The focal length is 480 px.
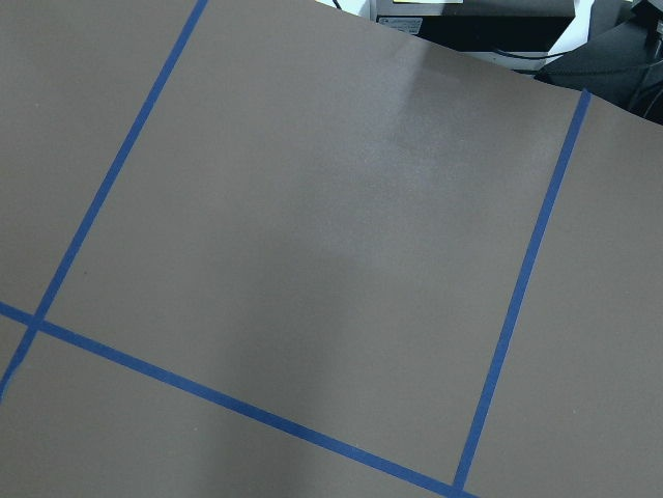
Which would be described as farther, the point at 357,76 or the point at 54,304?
the point at 357,76

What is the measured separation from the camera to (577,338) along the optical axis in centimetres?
44.3

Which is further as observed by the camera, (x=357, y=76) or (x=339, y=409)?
(x=357, y=76)

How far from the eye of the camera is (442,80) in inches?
19.24

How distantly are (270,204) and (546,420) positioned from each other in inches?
12.62

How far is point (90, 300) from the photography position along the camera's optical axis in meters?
0.438

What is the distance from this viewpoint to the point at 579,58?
499mm

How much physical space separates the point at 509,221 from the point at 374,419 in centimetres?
22.6

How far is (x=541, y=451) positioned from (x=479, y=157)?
0.279m

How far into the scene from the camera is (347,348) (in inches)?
17.17

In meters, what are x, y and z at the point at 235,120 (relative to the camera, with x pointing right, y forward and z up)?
(-0.095, 0.474, 0.125)

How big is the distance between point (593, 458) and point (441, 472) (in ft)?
0.449

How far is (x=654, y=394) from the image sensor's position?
43.6 centimetres

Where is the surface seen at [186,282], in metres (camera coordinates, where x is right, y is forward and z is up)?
(-0.134, 0.443, -0.033)

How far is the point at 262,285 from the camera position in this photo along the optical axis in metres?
0.444

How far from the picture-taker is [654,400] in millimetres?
435

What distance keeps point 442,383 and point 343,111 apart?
27.8 cm

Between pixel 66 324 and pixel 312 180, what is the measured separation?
10.29 inches

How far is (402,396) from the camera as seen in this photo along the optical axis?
0.430 meters

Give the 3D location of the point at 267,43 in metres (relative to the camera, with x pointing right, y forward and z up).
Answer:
(-0.066, 0.491, 0.209)
